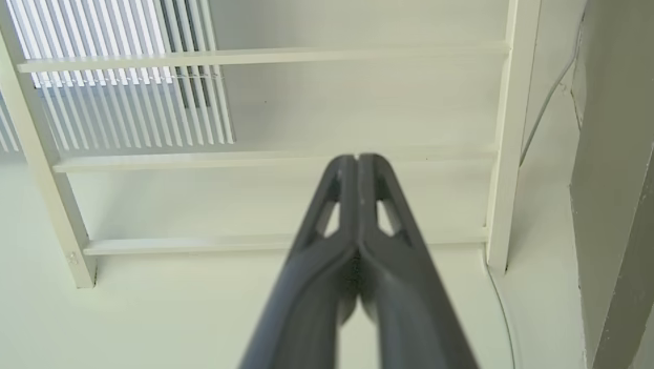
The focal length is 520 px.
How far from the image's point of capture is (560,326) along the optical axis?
1.03 meters

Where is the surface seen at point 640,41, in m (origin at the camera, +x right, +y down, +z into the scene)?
(0.474, -0.214, 0.738)

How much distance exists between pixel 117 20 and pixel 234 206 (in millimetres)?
441

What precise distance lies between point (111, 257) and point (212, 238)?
22.8cm

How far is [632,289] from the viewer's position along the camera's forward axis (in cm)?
88.6

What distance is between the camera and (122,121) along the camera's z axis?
1080 mm

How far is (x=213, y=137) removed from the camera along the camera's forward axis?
110.8 centimetres

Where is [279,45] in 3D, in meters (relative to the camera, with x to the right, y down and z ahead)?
(-0.100, -0.296, 1.076)

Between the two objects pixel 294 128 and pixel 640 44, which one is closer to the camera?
pixel 640 44

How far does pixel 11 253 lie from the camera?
114.4cm

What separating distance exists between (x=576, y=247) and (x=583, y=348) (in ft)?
0.64

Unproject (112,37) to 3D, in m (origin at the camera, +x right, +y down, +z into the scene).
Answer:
(-0.389, -0.267, 0.920)

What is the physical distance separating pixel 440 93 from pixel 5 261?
101.1 cm

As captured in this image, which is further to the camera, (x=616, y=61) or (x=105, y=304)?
(x=105, y=304)

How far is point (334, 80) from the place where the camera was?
1.10m

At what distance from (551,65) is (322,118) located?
0.50 m

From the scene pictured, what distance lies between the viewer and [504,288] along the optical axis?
3.444 ft

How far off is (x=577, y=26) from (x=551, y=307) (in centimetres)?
56.0

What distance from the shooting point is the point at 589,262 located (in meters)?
0.99

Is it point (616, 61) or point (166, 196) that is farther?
point (166, 196)

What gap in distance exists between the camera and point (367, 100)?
111.7 centimetres
